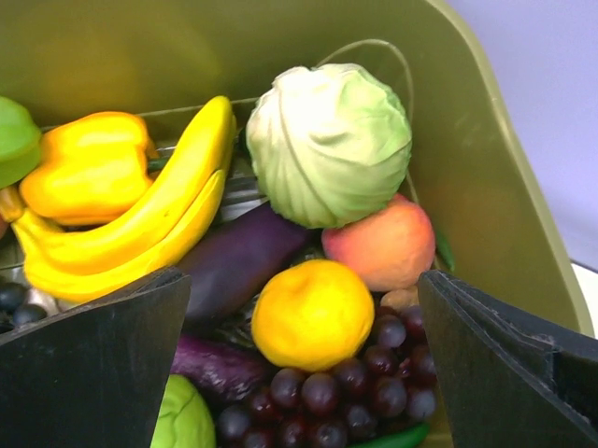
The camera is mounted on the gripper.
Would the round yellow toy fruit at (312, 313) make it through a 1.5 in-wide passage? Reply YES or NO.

NO

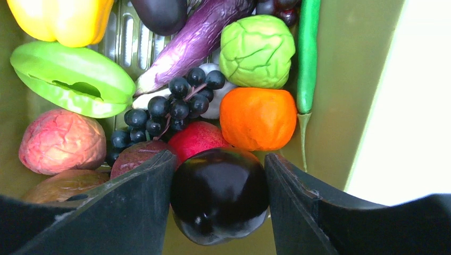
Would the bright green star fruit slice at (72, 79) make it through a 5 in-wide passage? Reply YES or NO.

YES

